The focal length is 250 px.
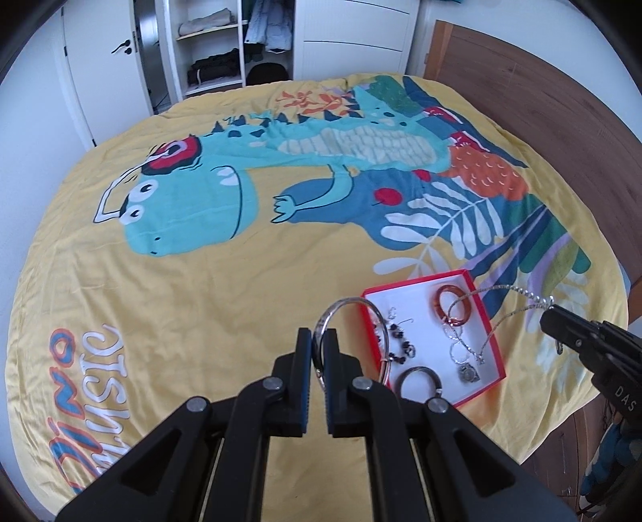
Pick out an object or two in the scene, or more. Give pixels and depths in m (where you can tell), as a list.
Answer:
- orange bangle (455, 304)
- thin metal bangle (353, 333)
- yellow bedspread (200, 281): 0.377 m
- box (484, 331): 0.341 m
- dark ring (419, 380)

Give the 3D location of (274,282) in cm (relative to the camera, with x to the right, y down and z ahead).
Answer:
(-6.9, 1.8, 38.8)

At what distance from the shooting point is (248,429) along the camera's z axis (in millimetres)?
57

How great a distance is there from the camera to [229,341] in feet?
1.11

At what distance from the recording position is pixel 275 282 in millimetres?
387

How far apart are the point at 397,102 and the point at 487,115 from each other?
470mm

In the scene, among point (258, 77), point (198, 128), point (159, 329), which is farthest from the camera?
point (258, 77)

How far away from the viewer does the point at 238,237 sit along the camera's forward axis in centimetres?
41.8

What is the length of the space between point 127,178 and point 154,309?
1.540ft

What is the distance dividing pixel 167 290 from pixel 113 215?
0.32m

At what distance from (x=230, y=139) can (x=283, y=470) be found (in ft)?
2.43

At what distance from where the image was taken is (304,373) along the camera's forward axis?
85 mm

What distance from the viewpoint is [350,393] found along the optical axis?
75mm

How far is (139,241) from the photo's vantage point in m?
0.41

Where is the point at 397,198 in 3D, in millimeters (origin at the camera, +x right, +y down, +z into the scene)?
(171, -155, 498)

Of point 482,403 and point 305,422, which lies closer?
point 305,422

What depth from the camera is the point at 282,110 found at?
0.70m

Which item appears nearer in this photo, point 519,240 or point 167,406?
point 167,406
